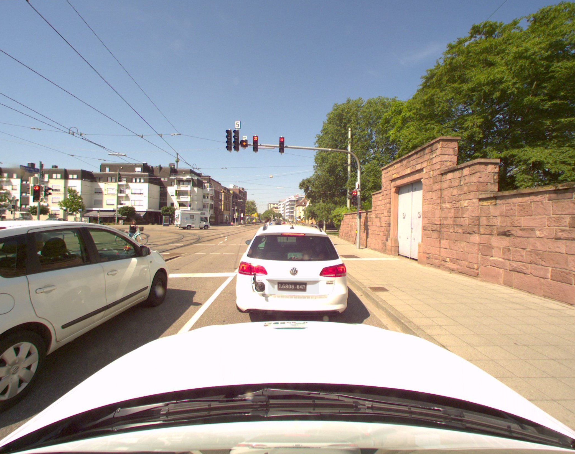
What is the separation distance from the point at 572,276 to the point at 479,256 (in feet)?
6.77

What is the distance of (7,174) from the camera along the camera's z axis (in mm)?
60117

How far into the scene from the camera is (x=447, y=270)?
7653 millimetres

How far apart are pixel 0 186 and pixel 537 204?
296 feet

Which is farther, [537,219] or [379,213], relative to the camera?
[379,213]

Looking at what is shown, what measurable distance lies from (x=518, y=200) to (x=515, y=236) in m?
0.70

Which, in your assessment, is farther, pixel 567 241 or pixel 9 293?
pixel 567 241

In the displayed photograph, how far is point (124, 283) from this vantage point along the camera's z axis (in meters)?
3.72

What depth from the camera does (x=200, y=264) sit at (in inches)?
367

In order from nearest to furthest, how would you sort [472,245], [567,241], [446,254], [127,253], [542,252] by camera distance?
[127,253] < [567,241] < [542,252] < [472,245] < [446,254]

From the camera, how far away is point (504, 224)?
577cm

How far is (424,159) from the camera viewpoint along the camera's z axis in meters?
8.89

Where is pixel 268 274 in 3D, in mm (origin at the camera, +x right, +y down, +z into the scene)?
(-270, 633, 3694)

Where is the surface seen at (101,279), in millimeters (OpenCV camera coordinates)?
(-2287, 633, 3278)

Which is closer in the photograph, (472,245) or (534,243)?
(534,243)

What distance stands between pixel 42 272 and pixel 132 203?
71267 mm

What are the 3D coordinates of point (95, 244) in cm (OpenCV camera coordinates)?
(-250, 22, 344)

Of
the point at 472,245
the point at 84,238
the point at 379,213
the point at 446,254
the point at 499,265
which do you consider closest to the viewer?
the point at 84,238

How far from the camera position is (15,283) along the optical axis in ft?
7.50

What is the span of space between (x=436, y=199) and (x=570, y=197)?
12.3 ft

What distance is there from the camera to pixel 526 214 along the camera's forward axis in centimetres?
527

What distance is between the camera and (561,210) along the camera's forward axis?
462 centimetres

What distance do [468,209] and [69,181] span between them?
77.1 m
